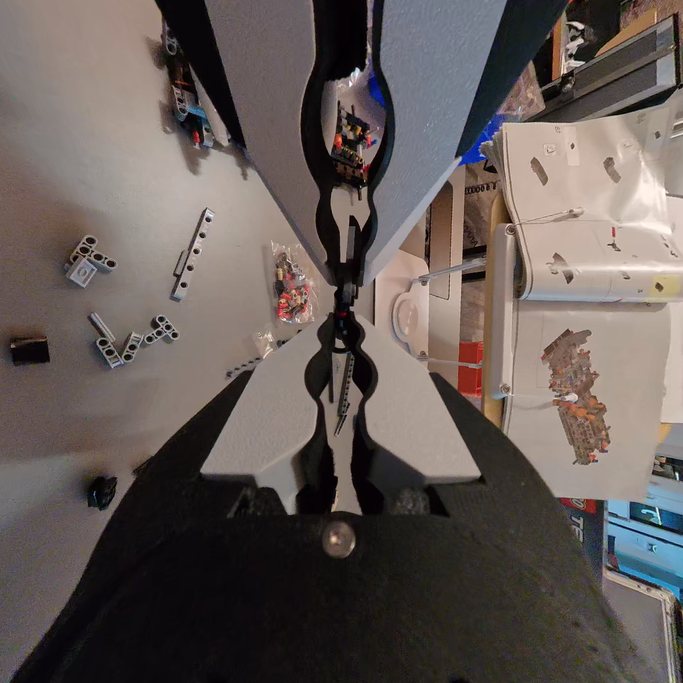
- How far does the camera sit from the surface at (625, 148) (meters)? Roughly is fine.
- I'd estimate 0.35 meters.
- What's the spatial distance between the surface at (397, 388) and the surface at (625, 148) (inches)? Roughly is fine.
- About 19 inches.
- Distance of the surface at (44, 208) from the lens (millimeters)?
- It's about 190 millimeters away.
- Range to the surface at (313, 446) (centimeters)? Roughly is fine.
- 7 centimeters from the camera.
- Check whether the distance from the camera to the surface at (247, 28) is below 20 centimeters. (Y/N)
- Y.
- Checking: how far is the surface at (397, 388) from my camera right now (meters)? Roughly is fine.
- The depth is 0.09 meters.
